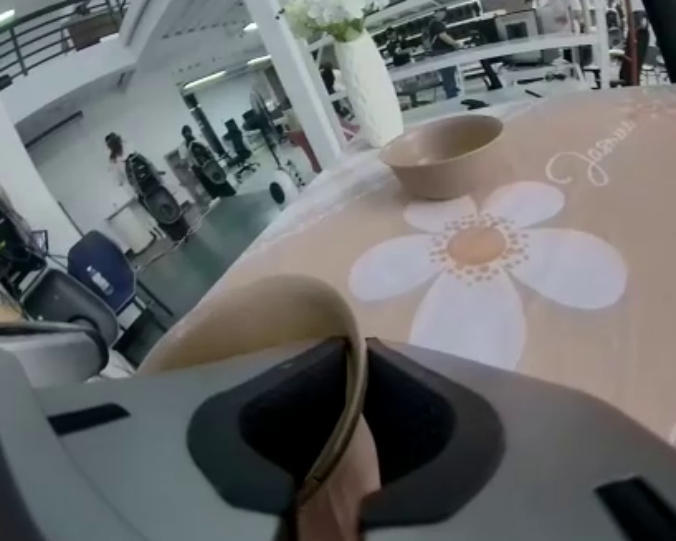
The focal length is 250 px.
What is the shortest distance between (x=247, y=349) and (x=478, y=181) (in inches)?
8.45

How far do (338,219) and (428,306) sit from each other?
0.150m

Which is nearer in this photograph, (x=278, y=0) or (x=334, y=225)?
(x=334, y=225)

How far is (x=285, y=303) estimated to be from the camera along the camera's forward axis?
13.8 cm

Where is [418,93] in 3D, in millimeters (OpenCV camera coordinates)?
(1133, -2456, 2813)

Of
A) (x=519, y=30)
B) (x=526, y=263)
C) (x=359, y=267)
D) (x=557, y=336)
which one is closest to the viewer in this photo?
(x=557, y=336)

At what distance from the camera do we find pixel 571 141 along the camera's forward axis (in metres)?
0.173

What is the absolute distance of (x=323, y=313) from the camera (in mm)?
126

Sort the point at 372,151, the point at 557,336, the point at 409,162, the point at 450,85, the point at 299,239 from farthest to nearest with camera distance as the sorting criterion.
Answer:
the point at 450,85, the point at 372,151, the point at 299,239, the point at 409,162, the point at 557,336

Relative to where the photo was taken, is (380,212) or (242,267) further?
(242,267)

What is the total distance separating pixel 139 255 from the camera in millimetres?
3823

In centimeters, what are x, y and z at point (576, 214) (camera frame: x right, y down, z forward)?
(16.6, -3.1, 12.8)

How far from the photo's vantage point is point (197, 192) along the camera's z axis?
4.412m

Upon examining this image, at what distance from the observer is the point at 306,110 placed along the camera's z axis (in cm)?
169.4

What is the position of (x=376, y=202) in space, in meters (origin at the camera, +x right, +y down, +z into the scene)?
(0.040, -0.071, 0.254)

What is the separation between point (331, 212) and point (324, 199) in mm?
43

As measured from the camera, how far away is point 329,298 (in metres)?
0.122

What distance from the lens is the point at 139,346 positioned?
68.70 inches

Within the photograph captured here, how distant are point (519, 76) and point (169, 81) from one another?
5.312 m

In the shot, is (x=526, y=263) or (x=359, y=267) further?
(x=359, y=267)

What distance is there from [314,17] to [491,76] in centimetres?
232.5

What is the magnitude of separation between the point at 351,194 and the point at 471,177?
0.152 m

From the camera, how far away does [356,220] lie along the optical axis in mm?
246
